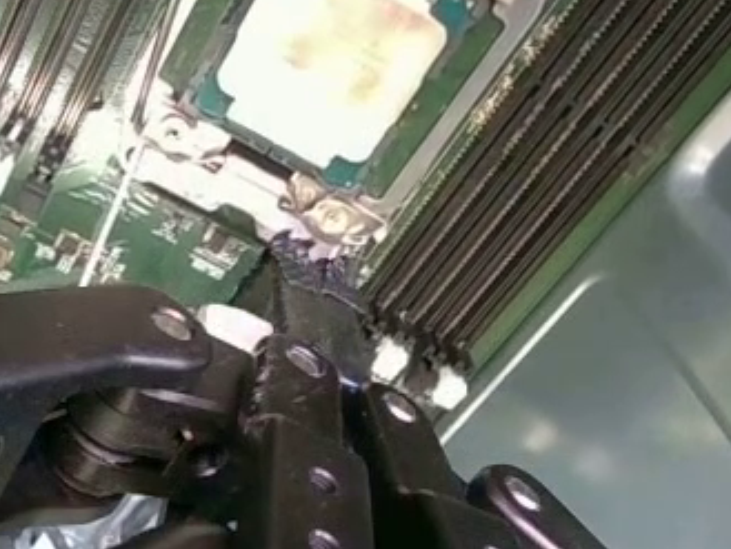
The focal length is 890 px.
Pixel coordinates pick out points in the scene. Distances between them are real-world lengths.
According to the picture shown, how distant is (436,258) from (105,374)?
0.509 ft

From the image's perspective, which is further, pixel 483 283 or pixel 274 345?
pixel 483 283

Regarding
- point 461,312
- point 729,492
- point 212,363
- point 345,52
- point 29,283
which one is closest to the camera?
point 212,363

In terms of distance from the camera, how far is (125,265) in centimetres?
23.8

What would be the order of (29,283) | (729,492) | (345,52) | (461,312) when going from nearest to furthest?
(729,492), (345,52), (29,283), (461,312)

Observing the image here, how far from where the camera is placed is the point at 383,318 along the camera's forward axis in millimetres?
246

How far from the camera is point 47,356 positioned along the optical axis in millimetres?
91

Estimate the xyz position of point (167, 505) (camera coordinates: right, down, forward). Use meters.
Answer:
(-0.025, 0.030, 0.109)

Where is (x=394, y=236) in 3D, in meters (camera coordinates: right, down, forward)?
(0.007, -0.010, 0.243)

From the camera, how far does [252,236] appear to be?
0.786ft

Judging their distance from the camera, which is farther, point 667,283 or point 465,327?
point 465,327

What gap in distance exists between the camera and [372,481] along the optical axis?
11.2cm

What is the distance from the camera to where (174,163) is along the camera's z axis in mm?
219

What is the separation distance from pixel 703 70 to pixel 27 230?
0.571 ft

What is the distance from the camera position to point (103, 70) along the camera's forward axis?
21.0 centimetres

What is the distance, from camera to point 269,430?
0.320ft

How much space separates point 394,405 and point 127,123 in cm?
12.1

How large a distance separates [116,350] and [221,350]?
0.088 ft

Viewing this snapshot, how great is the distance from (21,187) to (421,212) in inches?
4.05

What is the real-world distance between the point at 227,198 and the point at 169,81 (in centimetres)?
3.2

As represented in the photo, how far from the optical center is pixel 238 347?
13.0 centimetres

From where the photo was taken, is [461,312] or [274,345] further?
[461,312]

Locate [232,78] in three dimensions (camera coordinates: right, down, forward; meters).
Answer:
(-0.032, -0.046, 0.209)
